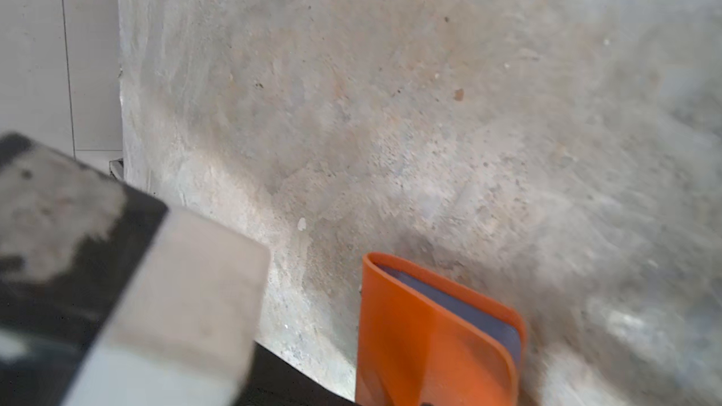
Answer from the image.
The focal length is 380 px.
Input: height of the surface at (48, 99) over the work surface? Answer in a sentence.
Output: Relative to the work surface, the height of the surface at (48, 99) is 6.3 centimetres.
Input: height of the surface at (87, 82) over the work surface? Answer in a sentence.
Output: Relative to the work surface, the height of the surface at (87, 82) is 2.4 centimetres.
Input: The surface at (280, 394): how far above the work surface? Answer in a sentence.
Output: Measured up from the work surface, the surface at (280, 394) is at 5.5 centimetres.
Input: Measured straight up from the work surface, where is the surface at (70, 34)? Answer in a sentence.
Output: The surface at (70, 34) is 3.7 centimetres above the work surface.
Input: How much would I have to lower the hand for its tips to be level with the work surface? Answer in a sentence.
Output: To bring its tips level with the work surface, the hand must descend 5.1 centimetres.
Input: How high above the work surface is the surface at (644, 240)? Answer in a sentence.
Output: Relative to the work surface, the height of the surface at (644, 240) is 0.0 centimetres.
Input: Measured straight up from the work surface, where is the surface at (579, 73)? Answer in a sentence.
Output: The surface at (579, 73) is 0.0 centimetres above the work surface.
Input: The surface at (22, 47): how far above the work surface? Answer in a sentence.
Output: The surface at (22, 47) is 8.1 centimetres above the work surface.
